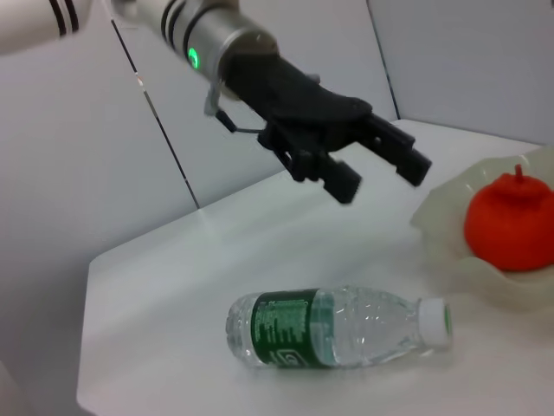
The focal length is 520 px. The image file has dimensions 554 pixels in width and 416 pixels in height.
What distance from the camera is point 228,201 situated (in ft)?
2.918

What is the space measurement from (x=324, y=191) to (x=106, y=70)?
38.8 centimetres

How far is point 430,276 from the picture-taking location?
0.487 m

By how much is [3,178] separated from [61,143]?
10.1 cm

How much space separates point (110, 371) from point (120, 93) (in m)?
0.466

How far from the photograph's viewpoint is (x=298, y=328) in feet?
1.321

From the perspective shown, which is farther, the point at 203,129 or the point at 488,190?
the point at 203,129

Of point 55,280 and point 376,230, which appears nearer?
point 376,230

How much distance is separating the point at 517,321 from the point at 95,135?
682 mm

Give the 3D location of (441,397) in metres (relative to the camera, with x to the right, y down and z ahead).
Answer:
(0.106, 0.126, 0.355)

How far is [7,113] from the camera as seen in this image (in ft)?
2.609

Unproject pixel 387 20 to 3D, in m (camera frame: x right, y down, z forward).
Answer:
(0.173, -0.312, 0.872)

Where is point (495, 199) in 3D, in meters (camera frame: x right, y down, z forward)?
(0.181, -0.008, 0.449)

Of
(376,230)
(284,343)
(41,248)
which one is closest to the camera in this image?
(284,343)

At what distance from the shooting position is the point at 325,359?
1.325 feet

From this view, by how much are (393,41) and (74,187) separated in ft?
1.895

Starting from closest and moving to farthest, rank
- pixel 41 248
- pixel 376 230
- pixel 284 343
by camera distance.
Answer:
pixel 284 343
pixel 376 230
pixel 41 248

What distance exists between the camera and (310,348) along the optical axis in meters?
0.402

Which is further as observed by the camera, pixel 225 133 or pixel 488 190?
pixel 225 133

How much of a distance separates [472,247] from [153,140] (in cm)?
57.6

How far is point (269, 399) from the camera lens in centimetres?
41.5

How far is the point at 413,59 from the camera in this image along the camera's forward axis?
849mm

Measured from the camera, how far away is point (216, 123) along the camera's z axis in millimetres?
895
